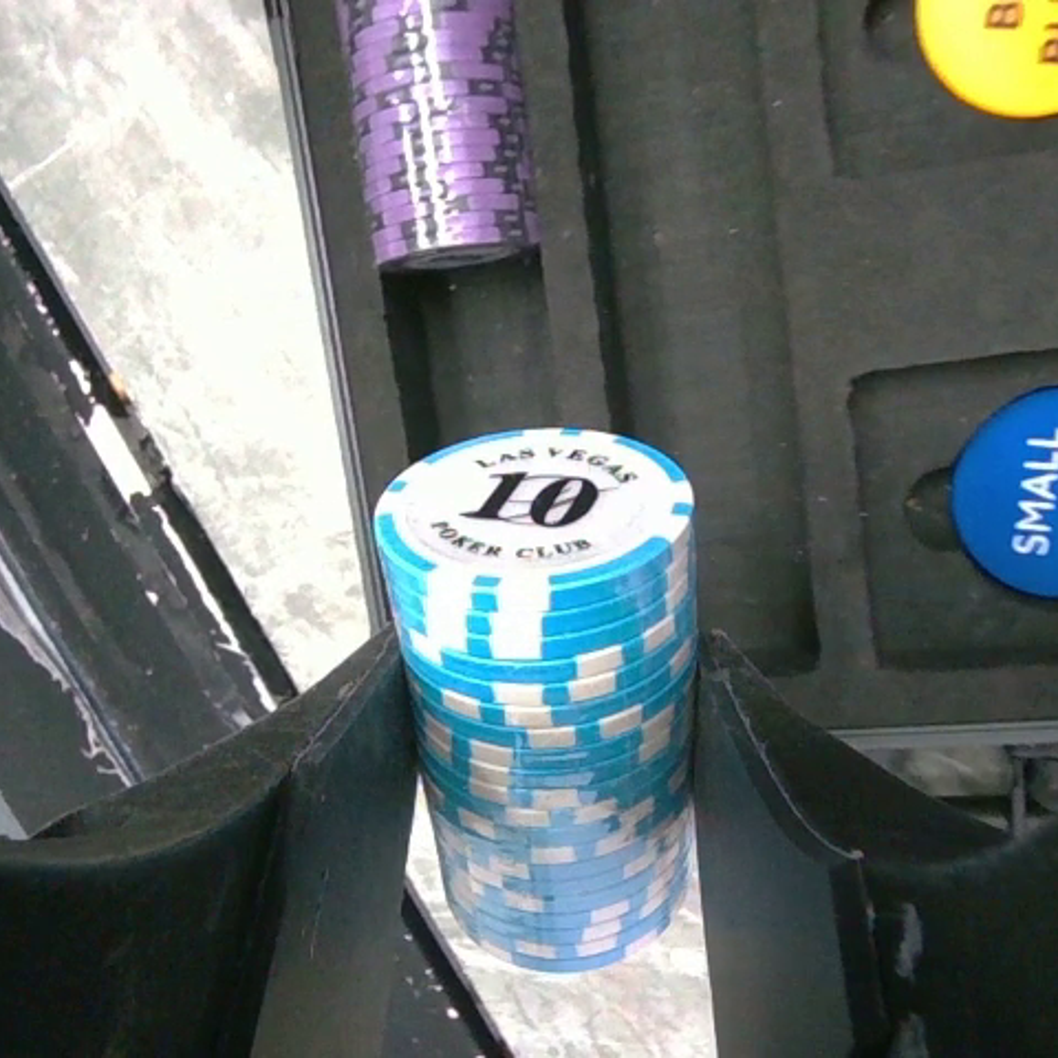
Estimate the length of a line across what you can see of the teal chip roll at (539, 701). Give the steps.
True span ≈ 7.6 cm
Opposite edges: (532, 428), (546, 970)
Span in the image = √((546 - 532)² + (970 - 428)²) = 542 px
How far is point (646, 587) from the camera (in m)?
0.111
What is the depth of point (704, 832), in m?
0.125
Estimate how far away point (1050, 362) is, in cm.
20.5
